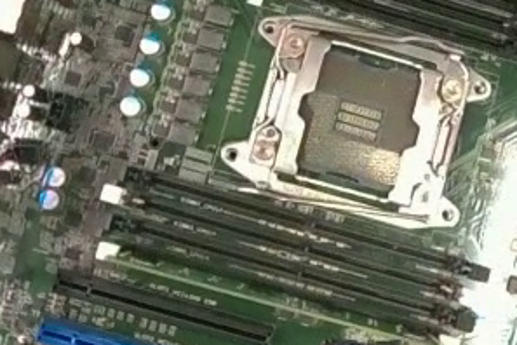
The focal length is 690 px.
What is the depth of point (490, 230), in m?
0.292
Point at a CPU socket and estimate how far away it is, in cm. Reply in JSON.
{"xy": [361, 107], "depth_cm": 29.1}
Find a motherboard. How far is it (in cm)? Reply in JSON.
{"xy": [288, 121], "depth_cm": 28.4}
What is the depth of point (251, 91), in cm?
29.1
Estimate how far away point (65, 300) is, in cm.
27.9
